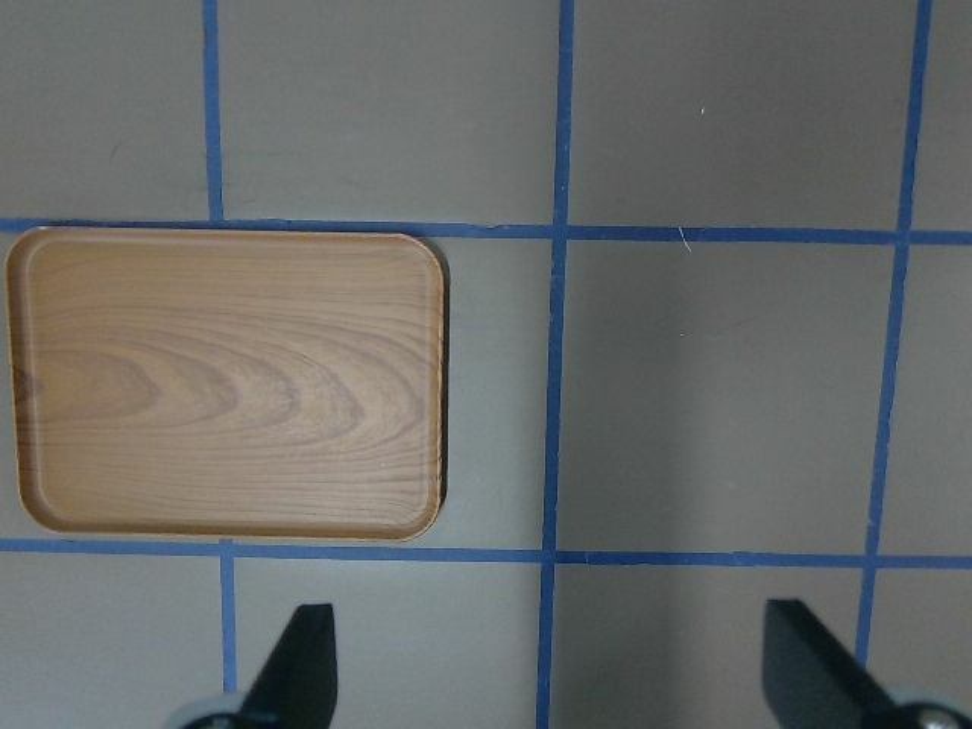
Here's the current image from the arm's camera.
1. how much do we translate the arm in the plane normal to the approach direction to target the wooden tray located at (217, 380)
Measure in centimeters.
left by 21.4cm and up by 0.8cm
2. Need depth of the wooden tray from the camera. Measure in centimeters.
roughly 51.4cm
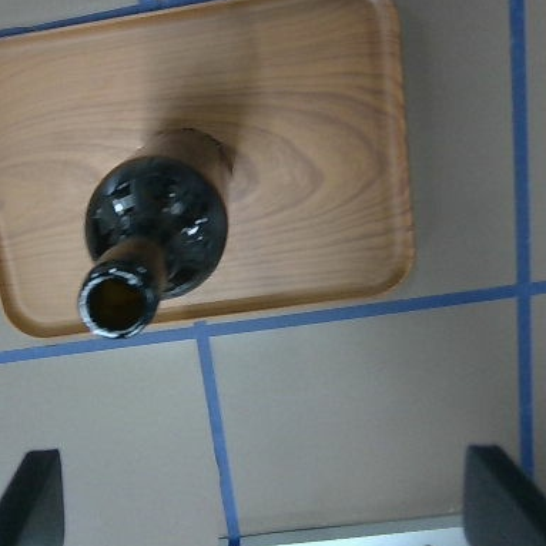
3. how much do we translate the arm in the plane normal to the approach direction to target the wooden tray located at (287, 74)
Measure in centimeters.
right by 4.0cm and up by 12.8cm
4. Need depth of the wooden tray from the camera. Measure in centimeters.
roughly 45.5cm
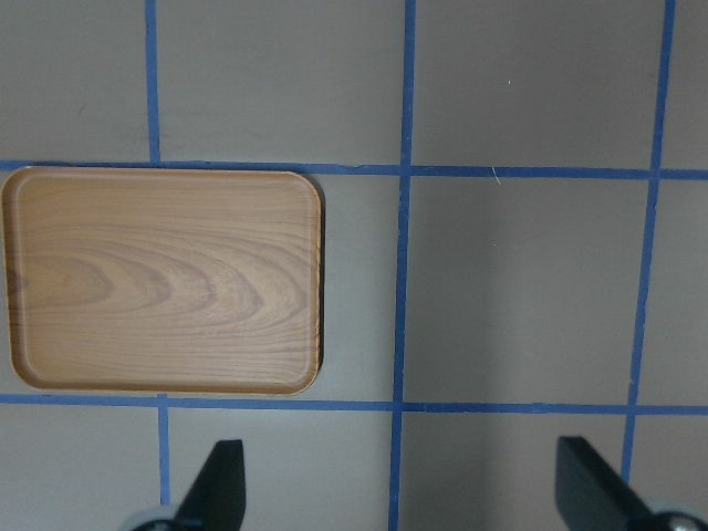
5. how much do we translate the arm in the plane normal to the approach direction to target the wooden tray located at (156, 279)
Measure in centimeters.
left by 21.6cm and up by 0.5cm
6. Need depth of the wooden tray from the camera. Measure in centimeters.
roughly 51.4cm
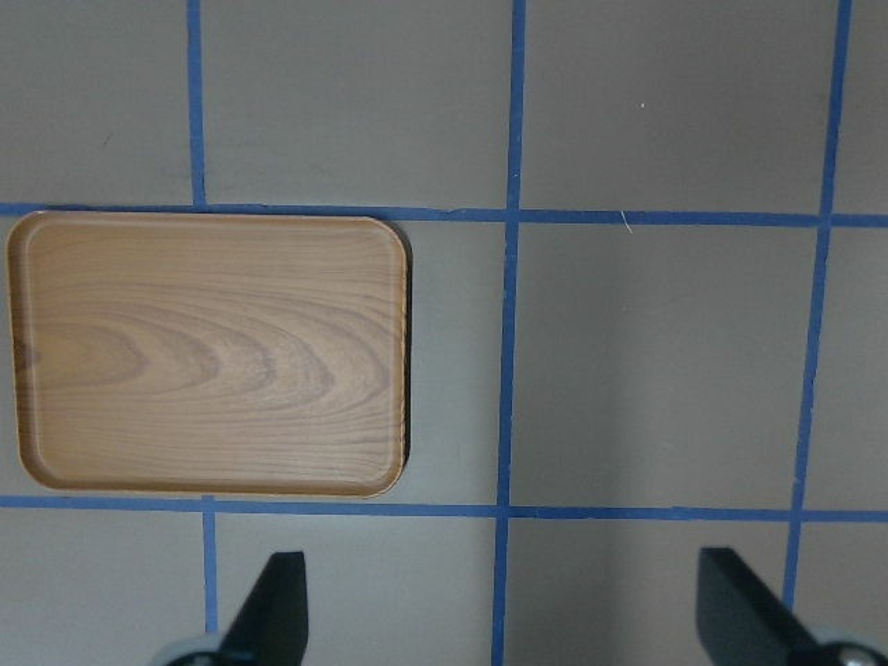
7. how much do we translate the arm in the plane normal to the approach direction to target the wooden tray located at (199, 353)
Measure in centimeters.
left by 21.4cm and up by 0.3cm
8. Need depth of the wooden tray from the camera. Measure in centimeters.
roughly 51.4cm
